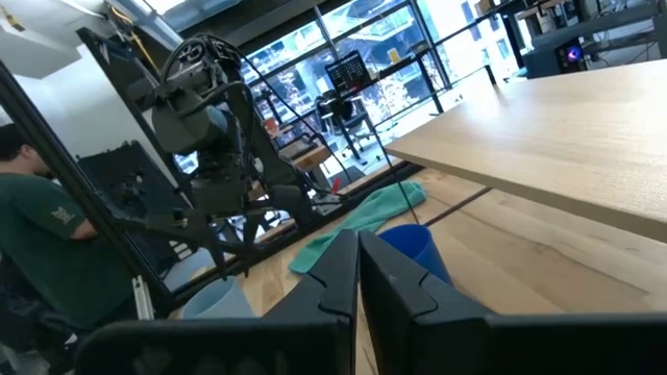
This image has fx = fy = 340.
### Guess how far the spot at pixel (x=275, y=250) is from the lens.
76.2 cm

### How far back from the lens is the spot at pixel (x=387, y=222)?
62.7 cm

### How far off is the spot at pixel (x=442, y=155) from whoever took this picture?
35.0 cm

### Which is closer to the camera if you compare the spot at pixel (x=449, y=73) and the spot at pixel (x=70, y=52)?
the spot at pixel (x=70, y=52)

### Who is nearer to the camera, the spot at pixel (x=127, y=255) or the spot at pixel (x=33, y=52)?
the spot at pixel (x=127, y=255)

### Can you measure the spot at pixel (x=275, y=250) to the spot at pixel (x=33, y=52)?
376.2 cm

